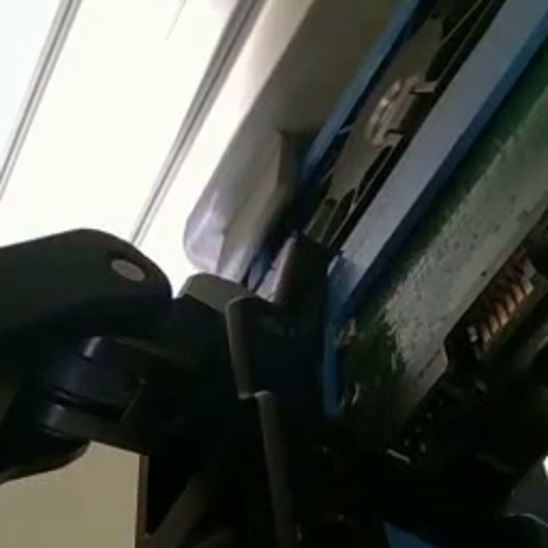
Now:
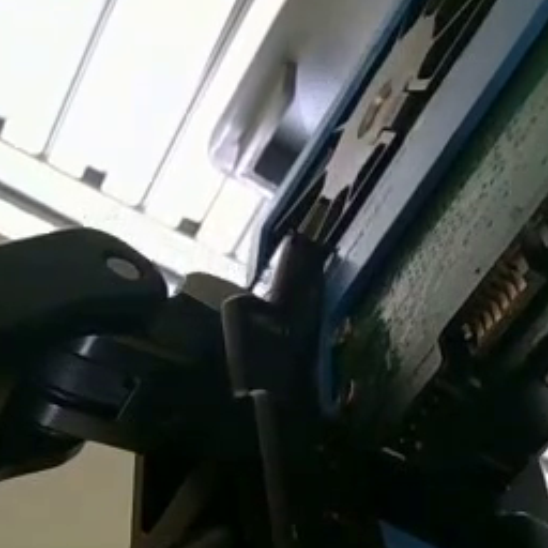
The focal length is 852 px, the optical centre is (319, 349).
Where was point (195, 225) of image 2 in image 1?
hidden
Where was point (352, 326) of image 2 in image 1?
moved
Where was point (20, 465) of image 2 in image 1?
on the gripper
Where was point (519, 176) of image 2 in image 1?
moved
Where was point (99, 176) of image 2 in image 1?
hidden
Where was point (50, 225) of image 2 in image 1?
out of view
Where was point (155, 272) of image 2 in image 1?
on the gripper
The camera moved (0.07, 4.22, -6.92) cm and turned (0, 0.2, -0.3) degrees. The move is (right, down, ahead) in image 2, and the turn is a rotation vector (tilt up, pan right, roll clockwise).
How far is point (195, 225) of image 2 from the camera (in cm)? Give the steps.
Match in image 1: hidden, so can't triangulate
Estimated depth ≈ 33.3 cm
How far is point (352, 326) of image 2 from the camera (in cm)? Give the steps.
Match in image 1: it moved, so can't triangulate
Estimated depth ≈ 12.6 cm
